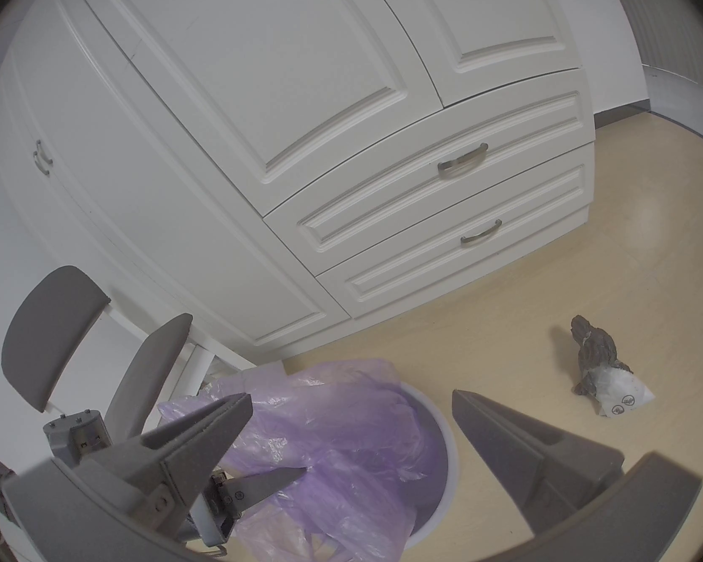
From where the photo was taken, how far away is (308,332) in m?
0.659

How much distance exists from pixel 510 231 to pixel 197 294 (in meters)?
0.846

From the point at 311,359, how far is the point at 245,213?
0.515 meters

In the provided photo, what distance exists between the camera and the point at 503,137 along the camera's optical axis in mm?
327

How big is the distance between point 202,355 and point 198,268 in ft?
0.814

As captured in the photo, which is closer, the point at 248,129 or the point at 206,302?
the point at 248,129

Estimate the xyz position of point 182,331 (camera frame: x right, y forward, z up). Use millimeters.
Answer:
(-281, 301, -82)

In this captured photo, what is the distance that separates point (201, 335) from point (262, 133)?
1.228 feet

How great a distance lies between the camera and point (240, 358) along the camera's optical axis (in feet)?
1.322

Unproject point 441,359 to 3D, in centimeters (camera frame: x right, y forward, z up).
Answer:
(21.9, 48.6, -18.8)

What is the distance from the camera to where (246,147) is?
327 mm

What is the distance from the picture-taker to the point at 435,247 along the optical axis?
48.8cm

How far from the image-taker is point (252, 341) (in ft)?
2.232

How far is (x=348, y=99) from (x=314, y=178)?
0.489ft

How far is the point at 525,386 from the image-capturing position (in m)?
0.342

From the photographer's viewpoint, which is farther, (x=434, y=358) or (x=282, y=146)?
(x=434, y=358)

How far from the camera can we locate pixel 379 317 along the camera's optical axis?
0.644 m

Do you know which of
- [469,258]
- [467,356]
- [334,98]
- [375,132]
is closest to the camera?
[334,98]

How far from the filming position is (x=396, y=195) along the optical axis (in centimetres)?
40.5

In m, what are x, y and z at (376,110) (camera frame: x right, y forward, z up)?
(0.042, 0.309, 0.283)

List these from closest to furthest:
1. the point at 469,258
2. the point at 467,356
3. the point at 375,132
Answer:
the point at 375,132
the point at 467,356
the point at 469,258

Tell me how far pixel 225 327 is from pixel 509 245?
863mm

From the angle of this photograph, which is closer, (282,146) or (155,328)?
(282,146)
